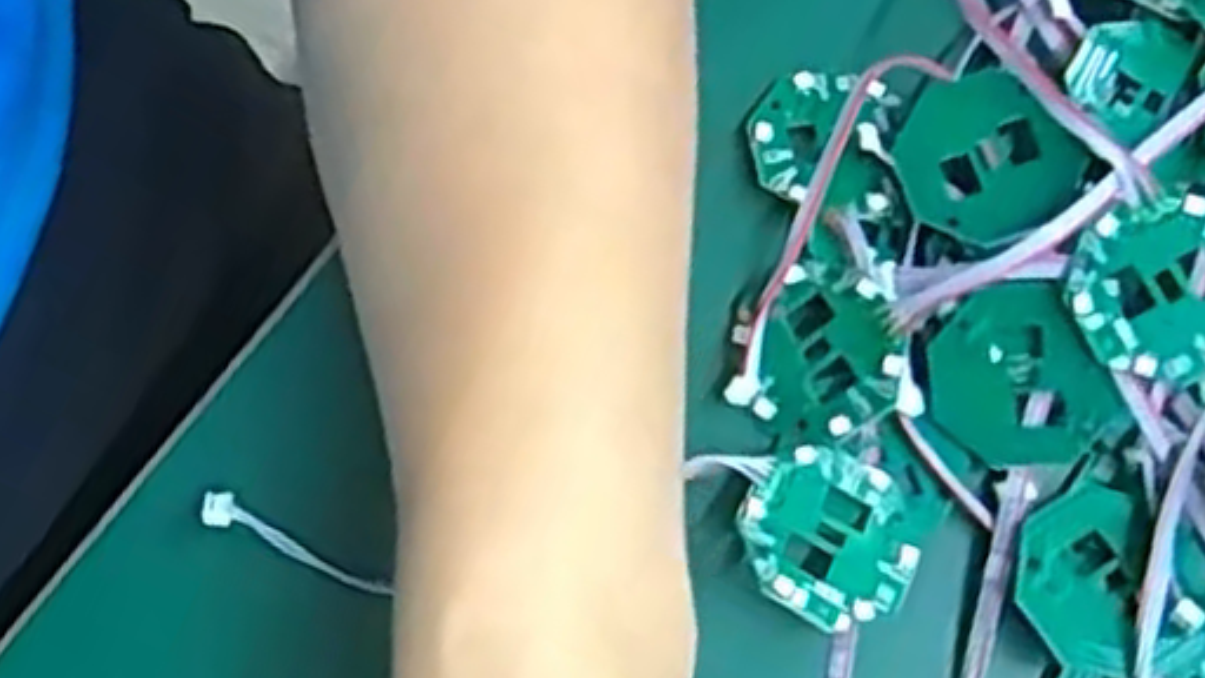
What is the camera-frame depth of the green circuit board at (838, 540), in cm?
28.4
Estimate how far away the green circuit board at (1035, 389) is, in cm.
29.0
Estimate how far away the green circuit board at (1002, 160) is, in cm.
29.3
